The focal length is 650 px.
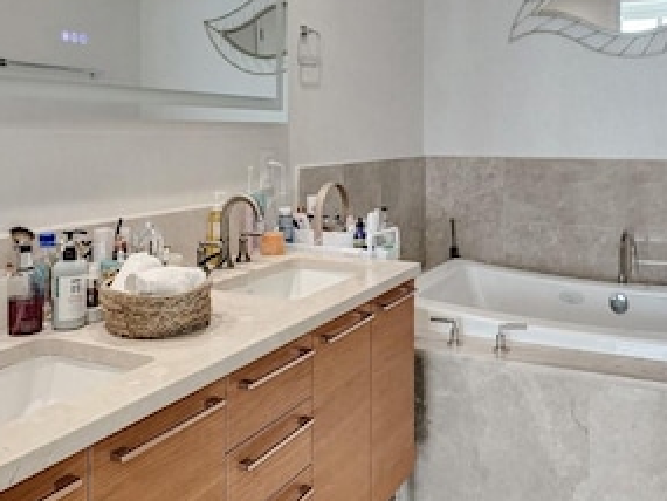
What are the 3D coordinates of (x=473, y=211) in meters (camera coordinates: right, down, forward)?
(0.80, -0.23, 3.56)

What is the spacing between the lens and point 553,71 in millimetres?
3220

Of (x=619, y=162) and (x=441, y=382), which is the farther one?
(x=619, y=162)

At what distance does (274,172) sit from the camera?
2.42m

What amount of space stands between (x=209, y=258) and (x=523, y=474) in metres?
1.24

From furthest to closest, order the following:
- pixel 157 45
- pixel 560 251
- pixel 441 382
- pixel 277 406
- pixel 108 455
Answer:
pixel 560 251
pixel 441 382
pixel 157 45
pixel 277 406
pixel 108 455

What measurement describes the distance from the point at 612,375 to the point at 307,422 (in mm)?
1058

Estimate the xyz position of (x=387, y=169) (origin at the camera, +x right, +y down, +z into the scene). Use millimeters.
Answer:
(282, -418, 3213)

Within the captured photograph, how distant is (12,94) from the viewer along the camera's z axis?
1.57m

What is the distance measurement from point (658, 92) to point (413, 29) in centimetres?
133

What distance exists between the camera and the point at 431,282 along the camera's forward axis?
10.4ft

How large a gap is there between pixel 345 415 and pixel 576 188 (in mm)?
2062

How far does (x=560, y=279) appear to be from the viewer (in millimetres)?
3209

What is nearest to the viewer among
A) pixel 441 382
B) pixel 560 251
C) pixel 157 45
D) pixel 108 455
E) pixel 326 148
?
pixel 108 455

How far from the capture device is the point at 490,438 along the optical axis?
2247 mm

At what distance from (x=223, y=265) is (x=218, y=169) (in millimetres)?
346

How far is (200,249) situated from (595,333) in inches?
54.5

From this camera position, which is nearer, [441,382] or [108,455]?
[108,455]

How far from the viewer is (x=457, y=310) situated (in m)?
2.53

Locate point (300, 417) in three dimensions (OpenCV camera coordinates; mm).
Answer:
(-63, 370, 1589)

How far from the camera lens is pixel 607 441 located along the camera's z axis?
206cm

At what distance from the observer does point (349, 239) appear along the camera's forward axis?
235 cm
